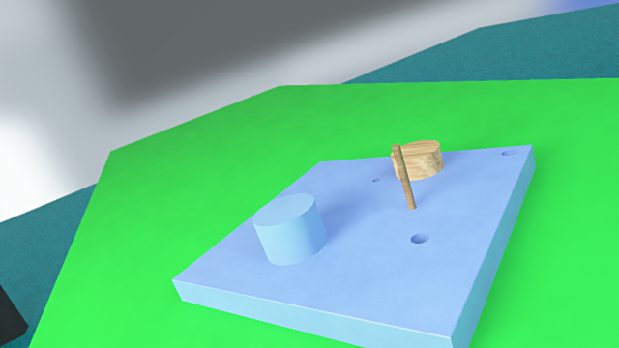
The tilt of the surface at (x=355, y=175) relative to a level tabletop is 0°.
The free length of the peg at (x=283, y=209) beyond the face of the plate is 3.1 cm.
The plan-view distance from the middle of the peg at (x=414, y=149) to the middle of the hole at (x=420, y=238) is 10.7 cm.
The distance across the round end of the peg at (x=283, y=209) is 4.5 cm.
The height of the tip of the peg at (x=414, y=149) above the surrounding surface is 1.9 cm.
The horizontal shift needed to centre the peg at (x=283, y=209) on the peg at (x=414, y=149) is 12.8 cm.
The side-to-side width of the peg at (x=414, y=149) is 4.0 cm.
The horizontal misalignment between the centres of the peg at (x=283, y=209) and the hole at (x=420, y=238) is 8.8 cm.
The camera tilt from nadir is 71°.
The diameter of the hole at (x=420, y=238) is 1.2 cm.
